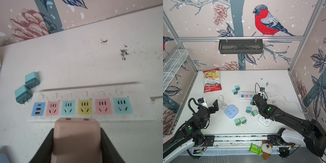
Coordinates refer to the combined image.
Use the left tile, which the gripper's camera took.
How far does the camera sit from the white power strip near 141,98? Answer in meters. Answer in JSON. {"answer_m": 0.210}
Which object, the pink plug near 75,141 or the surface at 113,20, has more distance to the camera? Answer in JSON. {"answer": "surface at 113,20"}
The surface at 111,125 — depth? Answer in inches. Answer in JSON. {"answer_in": 8.7}
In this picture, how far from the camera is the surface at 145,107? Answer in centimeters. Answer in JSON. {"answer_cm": 20.0}
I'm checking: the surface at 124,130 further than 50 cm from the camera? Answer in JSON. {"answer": false}
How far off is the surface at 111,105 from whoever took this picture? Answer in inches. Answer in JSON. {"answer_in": 8.4}
